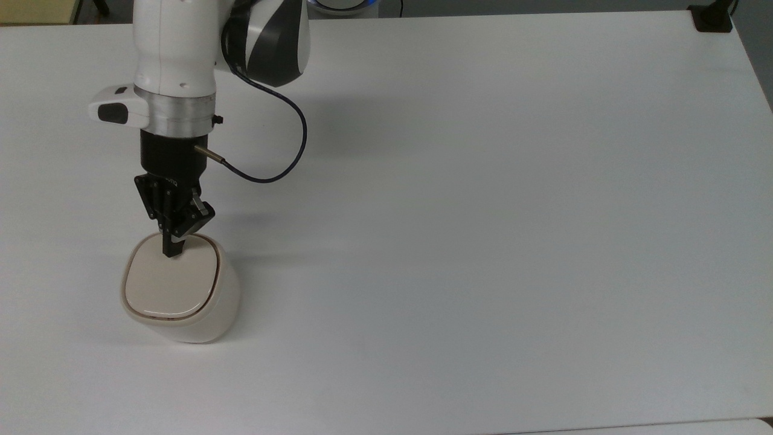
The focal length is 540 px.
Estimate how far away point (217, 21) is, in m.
0.578
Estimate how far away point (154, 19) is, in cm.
53.9
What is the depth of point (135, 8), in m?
0.549
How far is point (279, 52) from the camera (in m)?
0.627
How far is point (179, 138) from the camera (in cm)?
61.3
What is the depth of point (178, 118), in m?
0.589
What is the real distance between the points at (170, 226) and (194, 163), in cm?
9.9
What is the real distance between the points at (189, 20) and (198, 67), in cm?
5.0
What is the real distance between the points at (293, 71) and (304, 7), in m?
0.077
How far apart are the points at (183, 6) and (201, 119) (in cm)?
12.3
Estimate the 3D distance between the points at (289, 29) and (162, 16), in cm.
14.4
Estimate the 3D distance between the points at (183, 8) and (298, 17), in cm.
14.2
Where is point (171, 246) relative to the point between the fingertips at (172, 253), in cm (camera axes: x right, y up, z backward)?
0.6, 1.0, 1.7
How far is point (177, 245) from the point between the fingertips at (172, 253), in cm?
2.4
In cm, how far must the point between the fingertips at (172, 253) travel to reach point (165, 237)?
3.1
